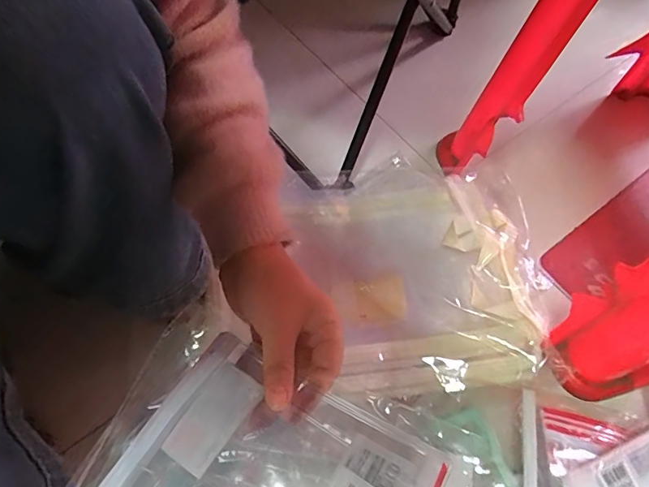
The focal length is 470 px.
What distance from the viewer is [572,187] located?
66.3cm

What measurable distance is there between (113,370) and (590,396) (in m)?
0.526

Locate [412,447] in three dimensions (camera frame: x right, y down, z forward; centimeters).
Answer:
(4.9, 11.4, 26.0)

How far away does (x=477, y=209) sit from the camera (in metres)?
0.565

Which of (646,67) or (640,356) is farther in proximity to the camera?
(646,67)

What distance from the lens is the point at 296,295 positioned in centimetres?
31.0

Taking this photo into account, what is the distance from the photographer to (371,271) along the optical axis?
1.829ft

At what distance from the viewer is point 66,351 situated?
1.651 feet

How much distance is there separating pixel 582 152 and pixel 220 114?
59.1 centimetres

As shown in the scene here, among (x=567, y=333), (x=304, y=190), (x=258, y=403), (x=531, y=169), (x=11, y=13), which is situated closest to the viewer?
(x=11, y=13)

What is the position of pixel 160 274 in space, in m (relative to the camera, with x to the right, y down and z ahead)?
(-0.140, 0.027, 0.400)

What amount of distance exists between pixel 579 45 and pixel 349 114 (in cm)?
60.8

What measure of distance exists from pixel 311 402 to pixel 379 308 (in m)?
0.260

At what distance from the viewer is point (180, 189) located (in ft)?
1.043

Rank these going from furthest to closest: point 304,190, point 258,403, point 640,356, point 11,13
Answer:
point 304,190 → point 640,356 → point 258,403 → point 11,13

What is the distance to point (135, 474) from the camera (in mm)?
287

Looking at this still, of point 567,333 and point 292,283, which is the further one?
point 567,333

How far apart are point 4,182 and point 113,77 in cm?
7.6

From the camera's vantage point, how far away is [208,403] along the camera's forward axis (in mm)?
302

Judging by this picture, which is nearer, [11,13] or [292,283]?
[11,13]

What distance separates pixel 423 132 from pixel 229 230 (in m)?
0.471

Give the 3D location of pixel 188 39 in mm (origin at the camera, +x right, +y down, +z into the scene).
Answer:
(-89, -134, 308)

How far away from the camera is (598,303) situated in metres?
0.455
